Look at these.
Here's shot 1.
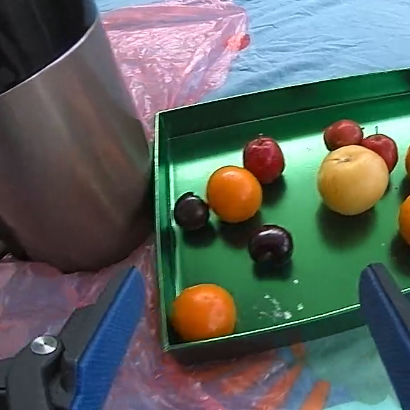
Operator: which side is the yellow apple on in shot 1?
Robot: right
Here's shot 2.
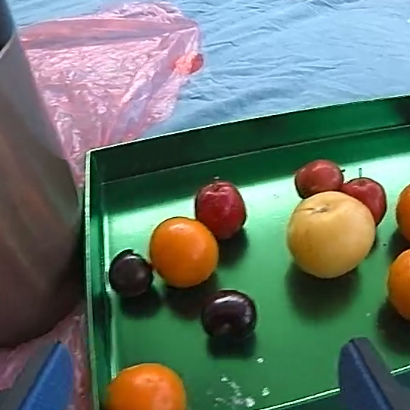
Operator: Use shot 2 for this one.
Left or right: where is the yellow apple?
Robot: right
